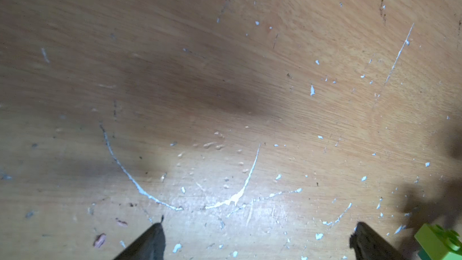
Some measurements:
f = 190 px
How far is the lime square brick at column 450, row 253 from where the fingertips are in centimeters? -> 22.6
